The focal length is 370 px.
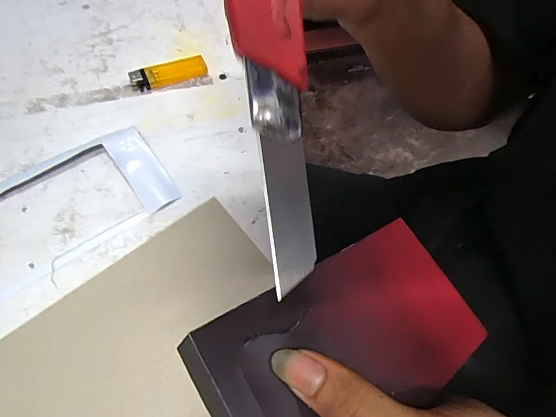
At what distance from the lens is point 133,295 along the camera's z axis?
0.963 ft

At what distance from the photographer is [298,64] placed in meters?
0.130

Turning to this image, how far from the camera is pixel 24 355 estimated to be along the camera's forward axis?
275 millimetres

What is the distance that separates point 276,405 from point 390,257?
0.102m

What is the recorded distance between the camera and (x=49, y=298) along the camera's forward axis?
29.6 centimetres

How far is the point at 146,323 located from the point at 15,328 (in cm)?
9.9

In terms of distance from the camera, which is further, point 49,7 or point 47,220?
point 49,7

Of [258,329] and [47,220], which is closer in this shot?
[258,329]

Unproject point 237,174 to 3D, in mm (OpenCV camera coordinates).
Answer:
(-38, -32, 354)

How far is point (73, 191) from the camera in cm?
34.2

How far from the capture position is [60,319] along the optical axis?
0.286 meters

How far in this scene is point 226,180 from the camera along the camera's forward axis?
1.152ft

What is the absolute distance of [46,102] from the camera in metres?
0.390

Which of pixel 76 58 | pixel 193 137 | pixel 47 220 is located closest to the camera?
pixel 47 220

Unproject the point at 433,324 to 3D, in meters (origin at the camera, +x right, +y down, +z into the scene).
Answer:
(0.082, 0.061, 0.194)

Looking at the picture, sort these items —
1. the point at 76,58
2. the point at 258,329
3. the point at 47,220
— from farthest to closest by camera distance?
the point at 76,58
the point at 47,220
the point at 258,329

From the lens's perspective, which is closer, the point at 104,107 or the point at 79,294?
the point at 79,294

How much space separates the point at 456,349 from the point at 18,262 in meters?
0.330

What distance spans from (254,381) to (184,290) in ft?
0.567

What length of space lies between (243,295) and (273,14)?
0.220 meters

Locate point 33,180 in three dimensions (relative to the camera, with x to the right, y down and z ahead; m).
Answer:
(-0.226, -0.026, 0.343)

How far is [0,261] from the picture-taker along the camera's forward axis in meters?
0.308

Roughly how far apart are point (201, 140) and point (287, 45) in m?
0.257
